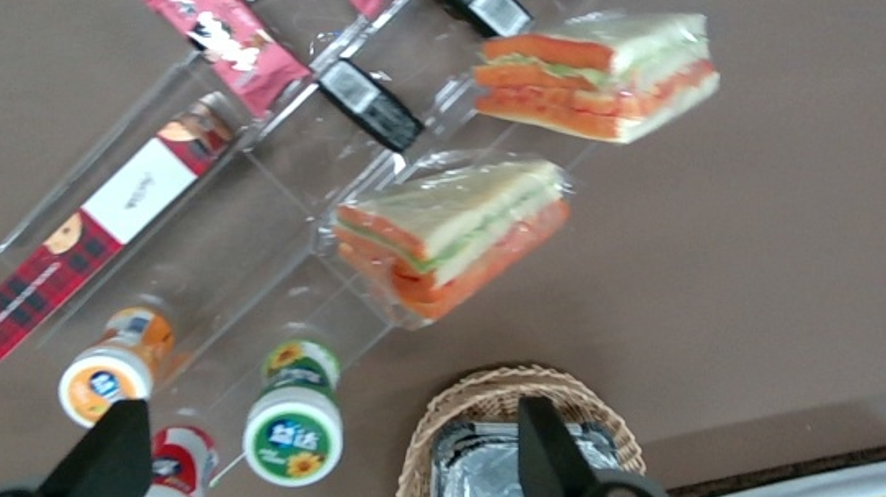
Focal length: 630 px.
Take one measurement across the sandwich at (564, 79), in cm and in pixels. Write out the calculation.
Physical size ≈ 14.8 cm
Opposite edges: (478, 82), (717, 75)
Size in pixels = √((717 − 478)² + (82 − 75)²) = 239 px
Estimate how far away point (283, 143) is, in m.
0.55
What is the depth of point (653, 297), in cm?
60.1
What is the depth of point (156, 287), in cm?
57.0
